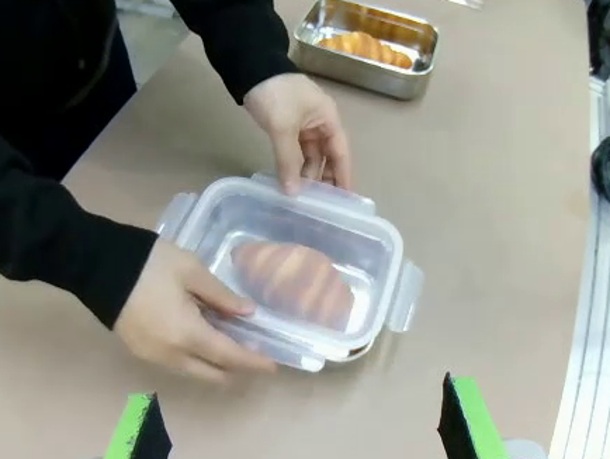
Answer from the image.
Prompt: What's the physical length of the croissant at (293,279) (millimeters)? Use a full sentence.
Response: The longest side of the croissant at (293,279) is approximately 112 millimeters.

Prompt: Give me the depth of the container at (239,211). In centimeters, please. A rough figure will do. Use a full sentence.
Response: The container at (239,211) is at a depth of 49 centimeters.

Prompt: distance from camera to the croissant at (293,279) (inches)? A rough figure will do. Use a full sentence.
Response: The croissant at (293,279) appears at a camera distance of 17 inches.

